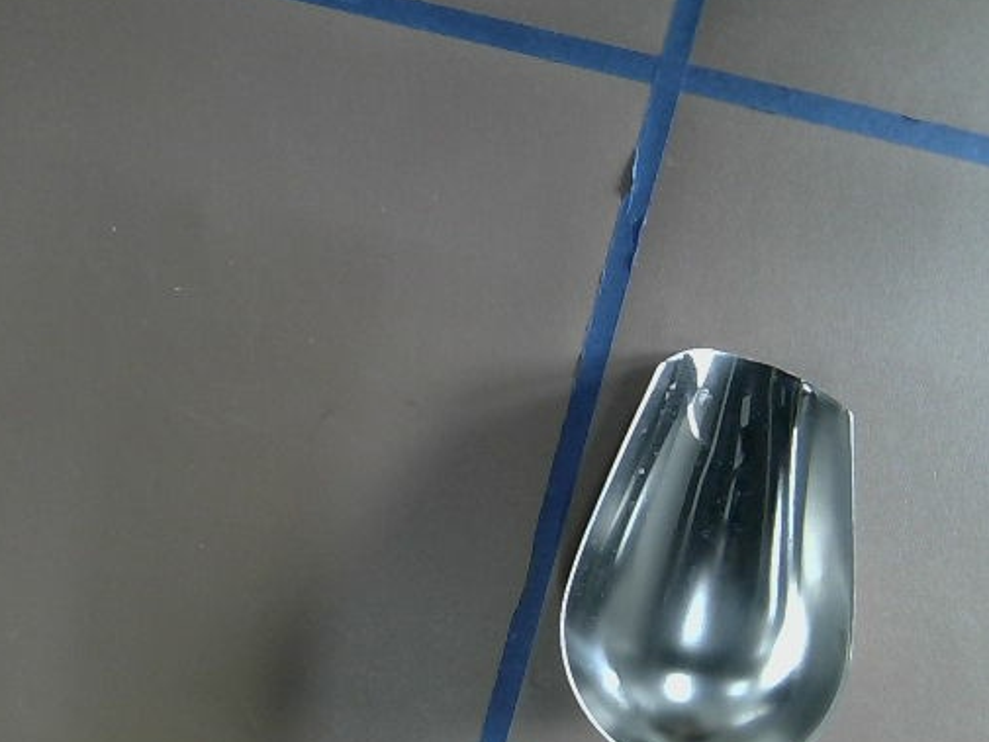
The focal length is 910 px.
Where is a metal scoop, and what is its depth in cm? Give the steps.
Pixel: (706, 613)
Edge pixels: (563, 638), (850, 638)
Apparent span = 850 − 563 = 287 px
True span ≈ 9.5 cm
Distance = focal length × true span / apparent span = 910 × 9.5 / 287 = 30.1 cm
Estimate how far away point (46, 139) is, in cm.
33.6
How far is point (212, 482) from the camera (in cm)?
34.4
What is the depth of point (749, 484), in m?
0.31
